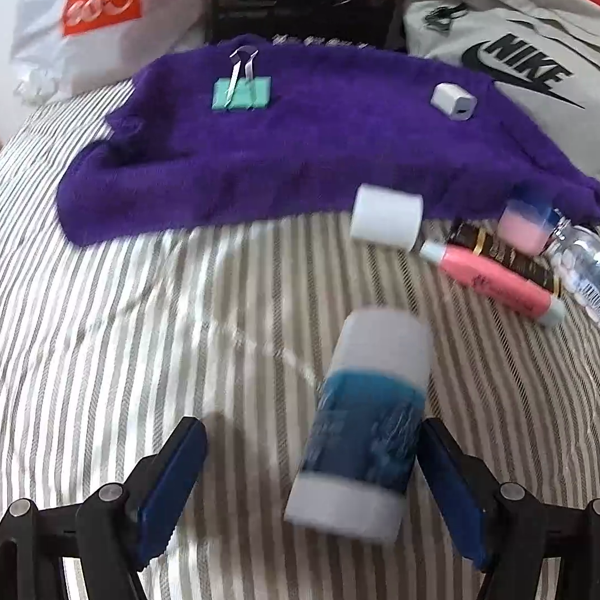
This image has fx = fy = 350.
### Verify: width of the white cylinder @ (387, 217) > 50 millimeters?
Nope

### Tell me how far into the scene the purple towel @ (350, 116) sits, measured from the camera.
Roughly 0.224 meters

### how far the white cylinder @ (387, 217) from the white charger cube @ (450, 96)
Roughly 0.196 meters

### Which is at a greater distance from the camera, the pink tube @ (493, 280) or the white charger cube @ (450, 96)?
The white charger cube

